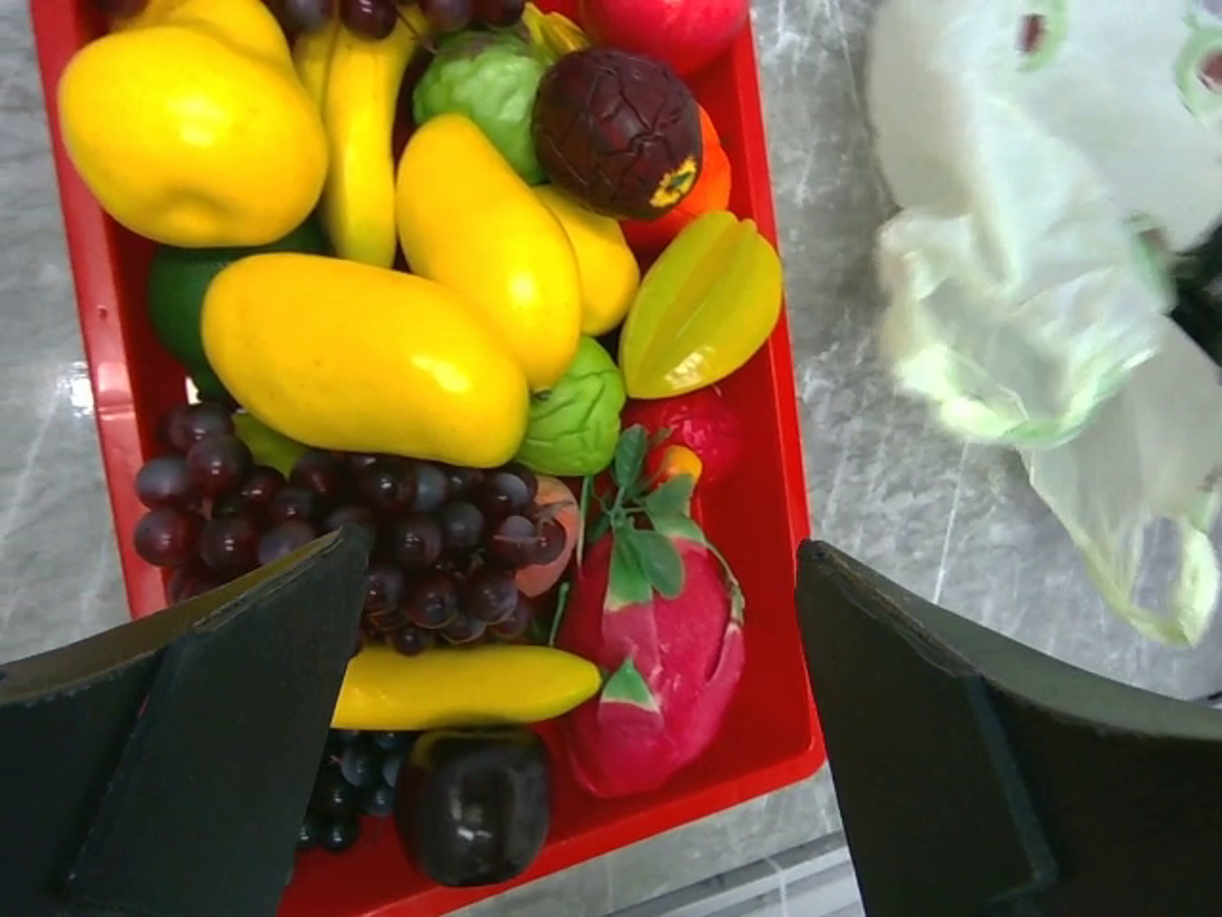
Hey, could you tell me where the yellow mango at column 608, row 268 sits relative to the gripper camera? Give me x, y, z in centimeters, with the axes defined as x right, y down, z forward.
(0.0, -8.7, 33.3)
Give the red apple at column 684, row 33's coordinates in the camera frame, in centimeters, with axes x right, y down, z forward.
(3.3, -18.6, 32.2)
